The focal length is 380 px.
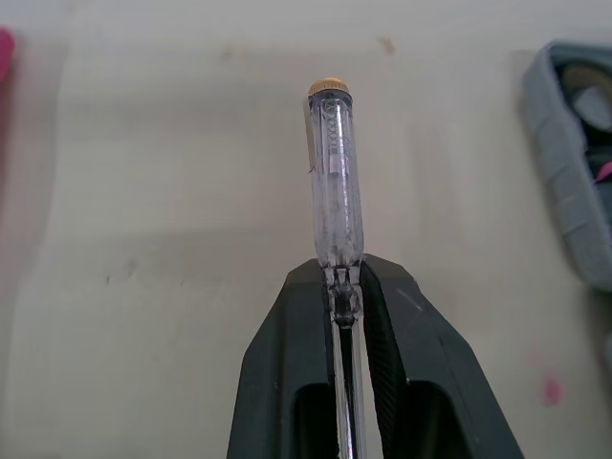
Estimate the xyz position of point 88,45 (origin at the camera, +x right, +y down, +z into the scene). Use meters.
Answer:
(-0.086, -0.072, 0.144)

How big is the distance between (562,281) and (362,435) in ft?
0.336

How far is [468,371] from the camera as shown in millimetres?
61

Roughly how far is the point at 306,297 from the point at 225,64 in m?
0.112

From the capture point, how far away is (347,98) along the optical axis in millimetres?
104

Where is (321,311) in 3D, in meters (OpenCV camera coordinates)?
(0.003, 0.015, 0.072)

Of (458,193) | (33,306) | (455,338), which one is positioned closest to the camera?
(455,338)

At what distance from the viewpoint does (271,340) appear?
0.221 ft

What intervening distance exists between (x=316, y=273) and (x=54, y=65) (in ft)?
0.434

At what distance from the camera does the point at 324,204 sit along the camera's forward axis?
0.321 feet

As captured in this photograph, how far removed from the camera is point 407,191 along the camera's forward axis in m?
0.143

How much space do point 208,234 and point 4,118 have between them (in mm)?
86

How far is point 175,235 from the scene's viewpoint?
0.122 meters

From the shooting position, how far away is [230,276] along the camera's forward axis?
116 millimetres

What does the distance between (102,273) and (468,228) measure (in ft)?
0.422

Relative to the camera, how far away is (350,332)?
0.296 ft

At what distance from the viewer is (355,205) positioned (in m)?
0.099

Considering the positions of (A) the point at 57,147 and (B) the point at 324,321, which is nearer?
(B) the point at 324,321

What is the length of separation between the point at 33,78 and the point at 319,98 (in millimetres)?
113

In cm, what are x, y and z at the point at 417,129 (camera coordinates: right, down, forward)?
(4.5, -4.2, 15.4)

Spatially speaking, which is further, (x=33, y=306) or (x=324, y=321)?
(x=33, y=306)

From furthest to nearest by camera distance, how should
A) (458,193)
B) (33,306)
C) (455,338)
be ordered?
(458,193) → (33,306) → (455,338)

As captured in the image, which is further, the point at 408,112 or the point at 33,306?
the point at 408,112
